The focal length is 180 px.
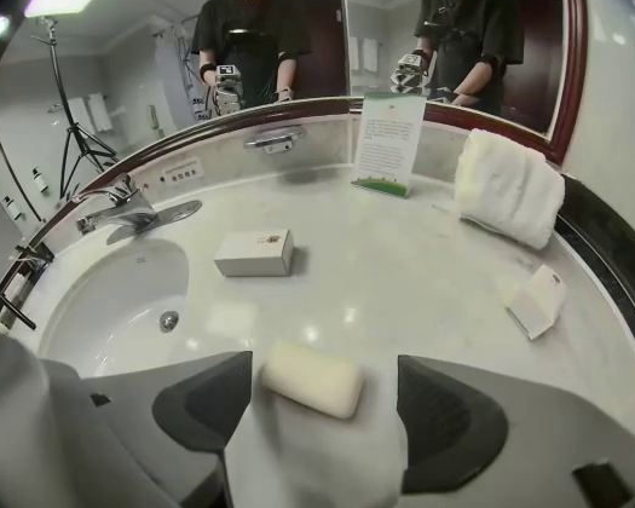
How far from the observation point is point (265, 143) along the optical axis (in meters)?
0.259

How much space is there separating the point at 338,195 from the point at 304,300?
0.607 ft

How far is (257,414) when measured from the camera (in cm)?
8.5

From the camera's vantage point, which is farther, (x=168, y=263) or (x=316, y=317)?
(x=168, y=263)

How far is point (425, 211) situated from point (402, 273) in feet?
0.410

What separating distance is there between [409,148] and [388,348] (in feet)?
0.826

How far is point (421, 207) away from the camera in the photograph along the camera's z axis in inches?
9.03

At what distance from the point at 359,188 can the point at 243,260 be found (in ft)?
0.719

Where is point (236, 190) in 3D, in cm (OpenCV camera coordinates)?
(-16.0, -12.7, 33.7)

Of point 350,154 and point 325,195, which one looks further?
point 350,154

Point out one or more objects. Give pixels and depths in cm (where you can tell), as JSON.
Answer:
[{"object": "printed card", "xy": [390, 143], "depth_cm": 23.1}, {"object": "folded white towel", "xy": [507, 186]}, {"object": "small white box", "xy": [253, 254], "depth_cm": 15.2}]

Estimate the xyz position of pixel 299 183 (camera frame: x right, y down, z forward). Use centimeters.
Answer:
(-3.3, -13.0, 32.2)

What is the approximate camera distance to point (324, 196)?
27.2 centimetres

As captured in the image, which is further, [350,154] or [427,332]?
[350,154]

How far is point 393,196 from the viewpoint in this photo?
0.256 metres

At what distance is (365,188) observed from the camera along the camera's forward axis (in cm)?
27.9

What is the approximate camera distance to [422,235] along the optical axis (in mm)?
187

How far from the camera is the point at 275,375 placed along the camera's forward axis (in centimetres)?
8.8
